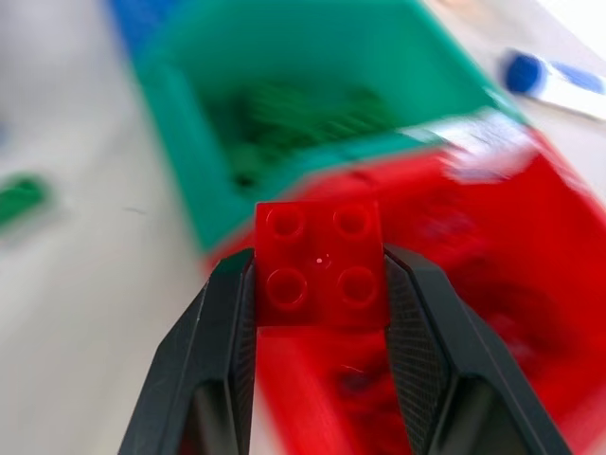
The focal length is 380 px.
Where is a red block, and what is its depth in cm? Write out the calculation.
Pixel: (318, 250)
Edges: (256, 266), (383, 263)
Size in pixels = √((383 - 256)² + (266 - 263)²) = 127 px
True size ≈ 3.0 cm
Distance = focal length × true size / size in pixels = 380 × 3.0 / 127 = 9.0 cm
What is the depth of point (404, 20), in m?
0.23
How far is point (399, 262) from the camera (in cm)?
8.1
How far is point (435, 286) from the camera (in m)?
0.07
